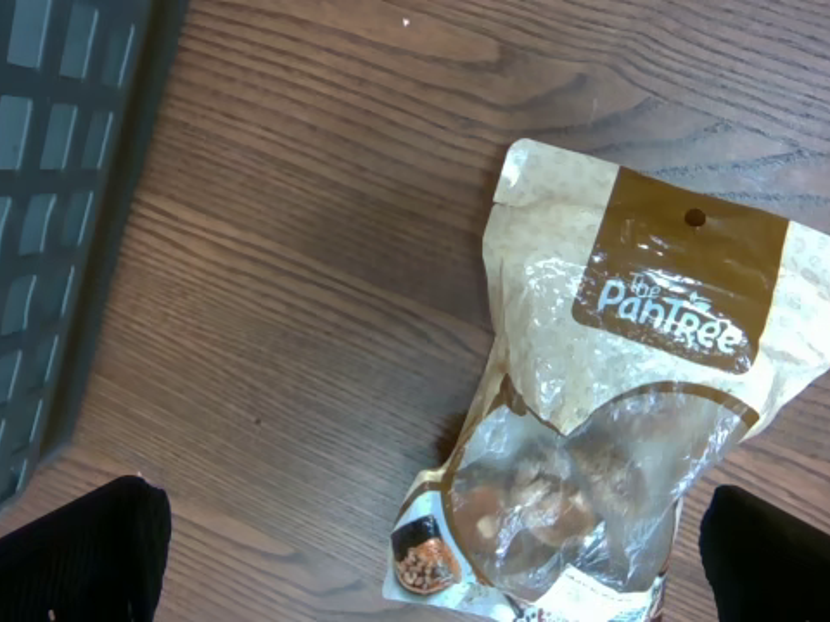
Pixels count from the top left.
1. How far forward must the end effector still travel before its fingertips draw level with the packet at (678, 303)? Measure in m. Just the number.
0.121
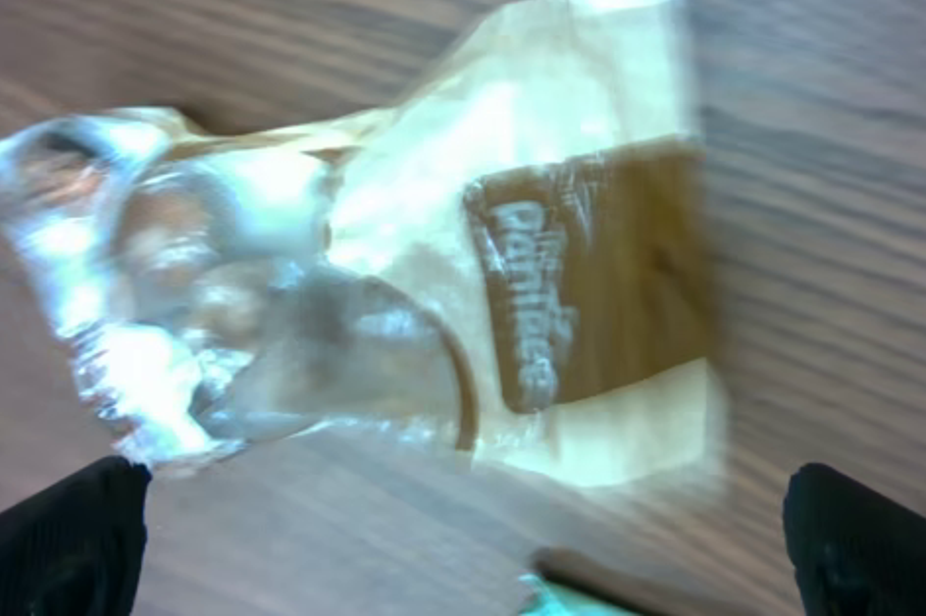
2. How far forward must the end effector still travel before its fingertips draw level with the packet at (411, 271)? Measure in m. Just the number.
0.097
